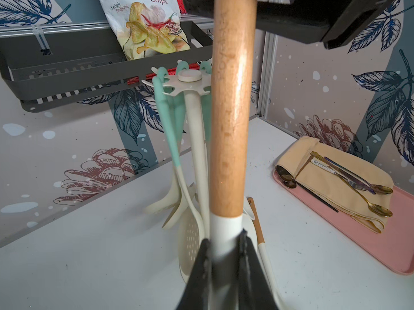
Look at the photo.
The sideways and vertical offset from the gripper's axis to the kitchen utensil rack at x=189, y=81 is 0.037 metres to the left and 0.048 metres up.
